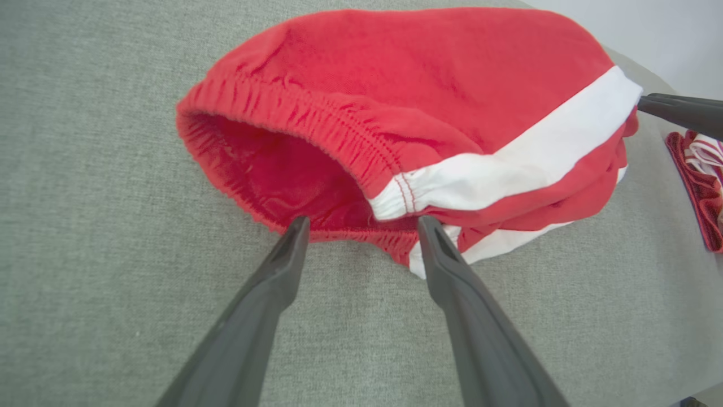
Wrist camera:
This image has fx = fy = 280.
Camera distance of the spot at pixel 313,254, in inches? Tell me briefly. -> The spot at pixel 313,254 sits 5.0 inches from the camera.
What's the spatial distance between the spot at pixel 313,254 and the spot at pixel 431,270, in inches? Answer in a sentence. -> A string stretched from the spot at pixel 313,254 to the spot at pixel 431,270 would measure 2.5 inches.
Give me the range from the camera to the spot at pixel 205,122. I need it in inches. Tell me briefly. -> The depth of the spot at pixel 205,122 is 3.6 inches.
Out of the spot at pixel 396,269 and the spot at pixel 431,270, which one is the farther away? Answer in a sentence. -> Given the spot at pixel 396,269 and the spot at pixel 431,270, the farther one from the lens is the spot at pixel 396,269.
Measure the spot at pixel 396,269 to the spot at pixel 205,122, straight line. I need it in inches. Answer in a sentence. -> A straight line from the spot at pixel 396,269 to the spot at pixel 205,122 would be 4.1 inches long.
